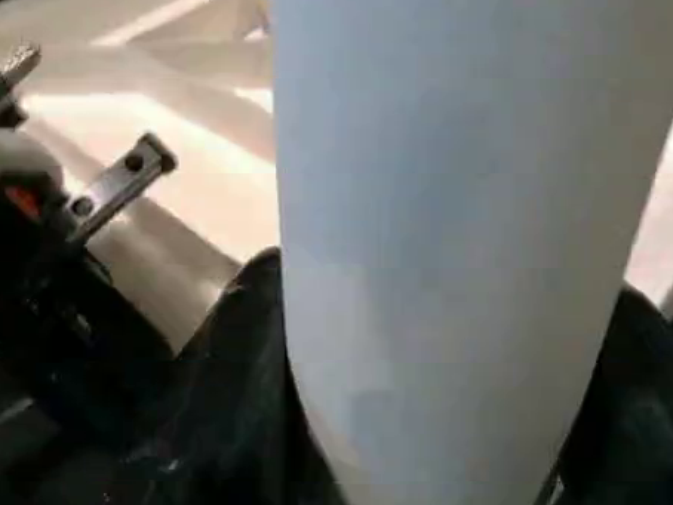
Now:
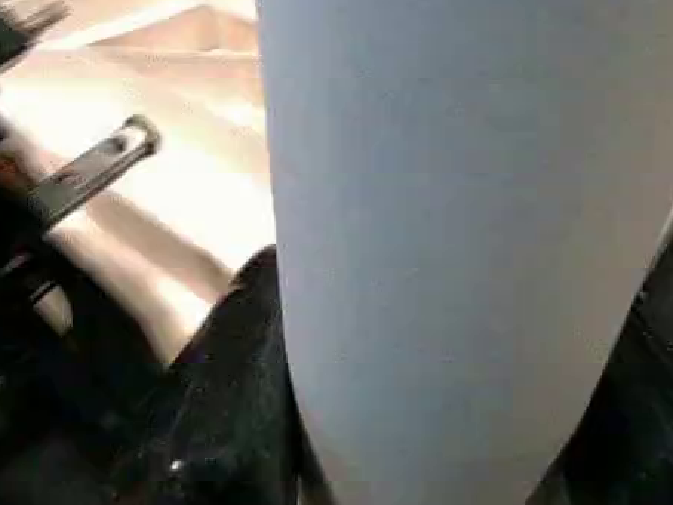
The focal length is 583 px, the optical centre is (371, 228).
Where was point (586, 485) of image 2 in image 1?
on the gripper
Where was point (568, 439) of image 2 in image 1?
on the gripper
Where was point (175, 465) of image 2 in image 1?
on the gripper
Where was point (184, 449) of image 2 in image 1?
on the gripper
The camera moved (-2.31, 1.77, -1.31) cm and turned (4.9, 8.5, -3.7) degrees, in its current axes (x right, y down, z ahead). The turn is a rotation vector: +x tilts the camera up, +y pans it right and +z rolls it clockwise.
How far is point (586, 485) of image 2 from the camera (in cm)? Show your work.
Same point in image 1: it moves with the camera, so can't triangulate
Estimated depth ≈ 7.4 cm
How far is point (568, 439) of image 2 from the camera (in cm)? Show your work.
Same point in image 1: it moves with the camera, so can't triangulate
Estimated depth ≈ 7.4 cm
